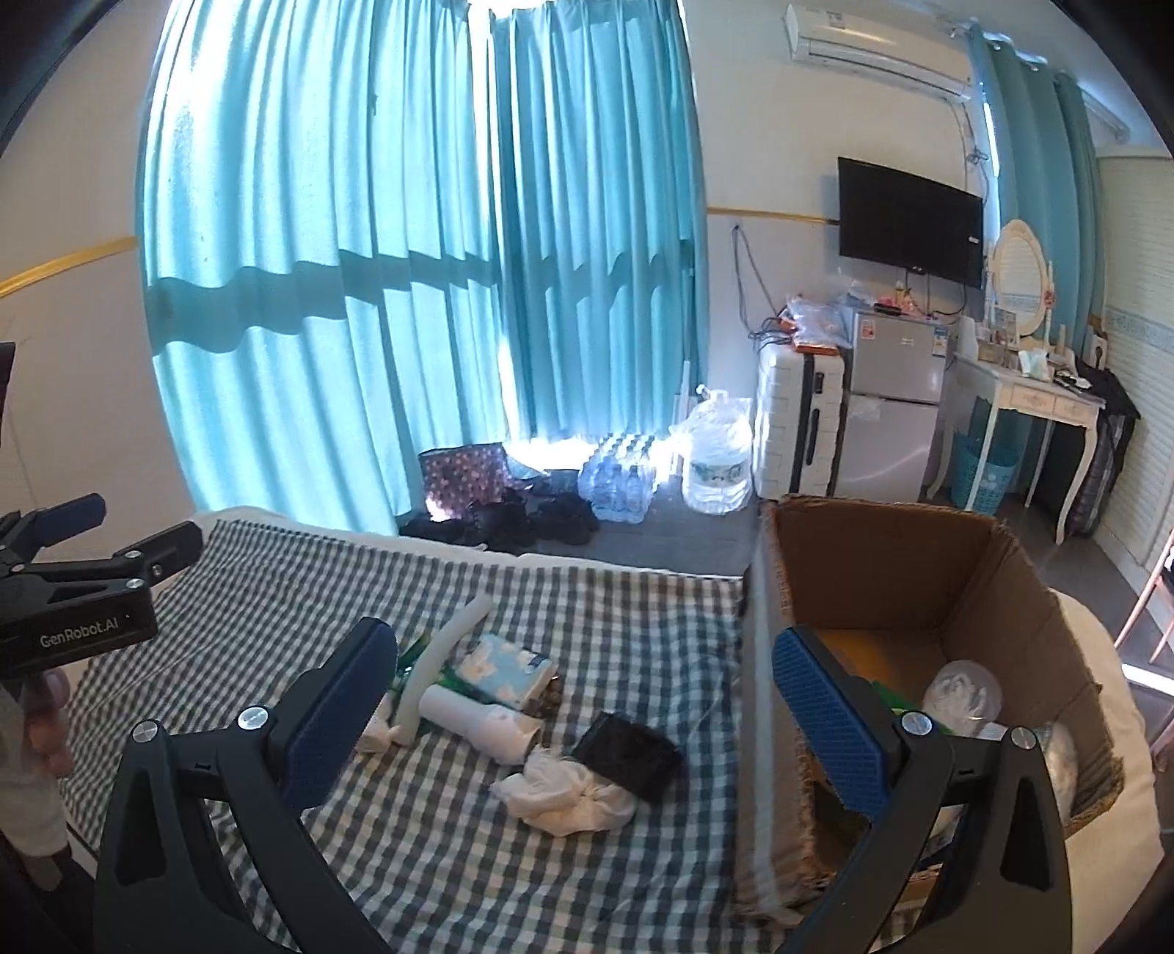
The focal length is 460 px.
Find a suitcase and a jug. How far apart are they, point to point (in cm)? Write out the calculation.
Suitcase: pixel (800, 426), depth ≈ 144.9 cm
Jug: pixel (716, 456), depth ≈ 159.3 cm
Offset across the image ≈ 29.5 cm
Depth offset = 159.3 - 144.9 = 14.4 cm
Straight-line distance = √(offset across the image² + depth offset²) = √(29.5² + 14.4²) = 32.8 cm
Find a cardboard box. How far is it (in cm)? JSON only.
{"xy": [918, 558], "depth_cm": 30.3}
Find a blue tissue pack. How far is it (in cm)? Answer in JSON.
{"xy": [507, 668], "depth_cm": 35.5}
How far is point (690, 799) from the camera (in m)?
0.263
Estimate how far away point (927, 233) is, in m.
1.201
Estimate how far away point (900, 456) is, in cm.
139.1
